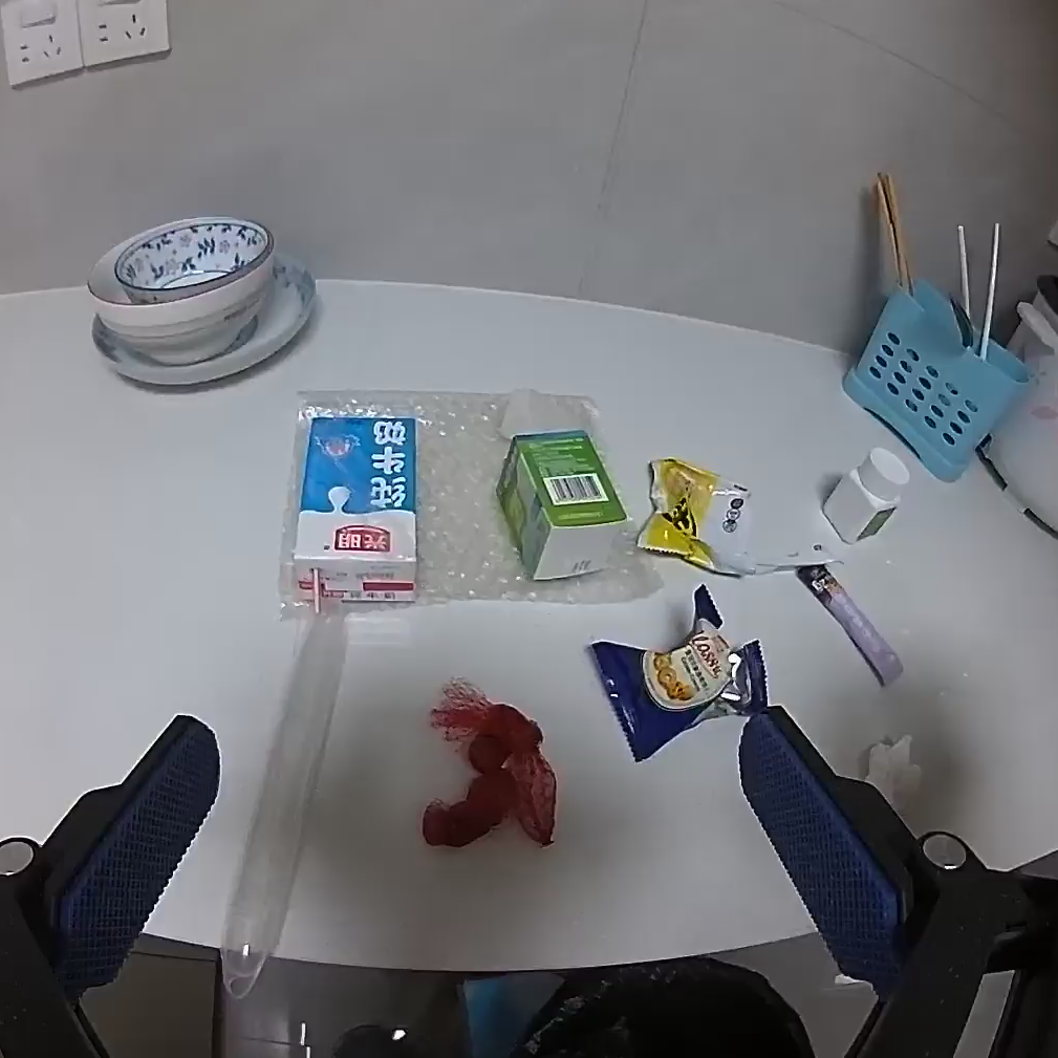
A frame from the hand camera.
Is the milk carton at (358,499) less than 2 inches wide? no
Which side of the image would the yellow wrapper move toward on its way to the milk carton at (358,499), the left or the right? left
Taking the green box at (556,495) as the fixed target, in which direction, right or left, must the milk carton at (358,499) travel within the frame? right
